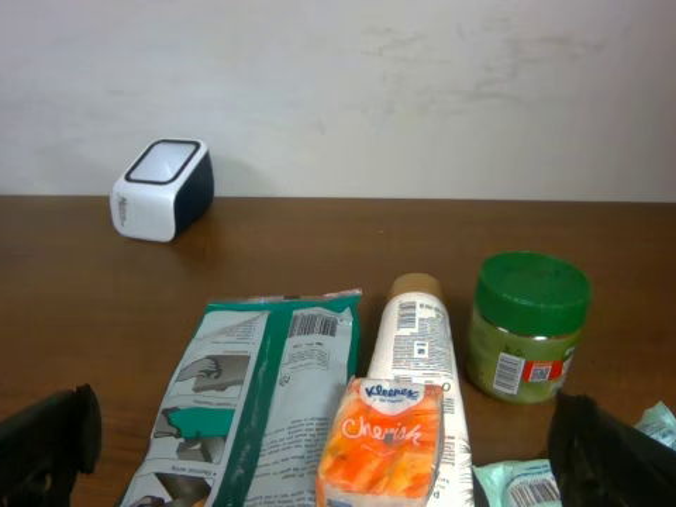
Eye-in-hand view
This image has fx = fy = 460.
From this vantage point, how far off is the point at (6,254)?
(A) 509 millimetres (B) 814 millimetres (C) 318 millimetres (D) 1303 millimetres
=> (A)
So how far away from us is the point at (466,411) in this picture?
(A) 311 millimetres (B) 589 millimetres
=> (A)
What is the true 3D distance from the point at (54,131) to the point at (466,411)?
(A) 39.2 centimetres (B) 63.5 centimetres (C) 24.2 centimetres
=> (B)
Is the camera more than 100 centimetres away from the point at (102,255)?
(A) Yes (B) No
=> (B)
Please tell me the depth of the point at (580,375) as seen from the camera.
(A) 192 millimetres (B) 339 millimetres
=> (B)
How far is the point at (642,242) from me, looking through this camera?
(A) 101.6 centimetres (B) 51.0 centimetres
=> (B)
